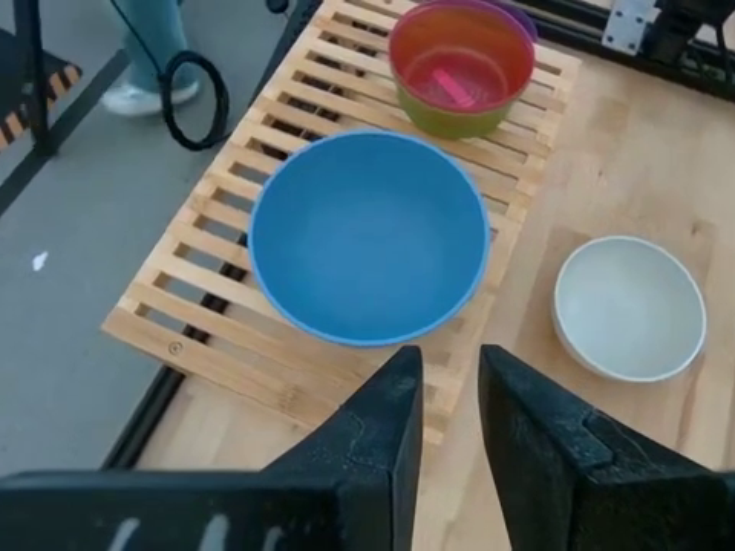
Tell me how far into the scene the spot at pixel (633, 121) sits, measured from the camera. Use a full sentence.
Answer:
From where the picture was taken, the spot at pixel (633, 121) is about 630mm away.
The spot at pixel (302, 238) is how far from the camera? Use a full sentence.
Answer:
The camera depth at the spot at pixel (302, 238) is 348mm.
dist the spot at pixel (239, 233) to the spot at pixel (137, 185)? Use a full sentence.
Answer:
The spot at pixel (239, 233) and the spot at pixel (137, 185) sit about 1354mm from each other.
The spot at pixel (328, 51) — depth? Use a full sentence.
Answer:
Seen from the camera, the spot at pixel (328, 51) lies at a depth of 463mm.
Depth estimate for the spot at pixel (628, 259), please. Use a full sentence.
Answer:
The camera is separated from the spot at pixel (628, 259) by 497mm.
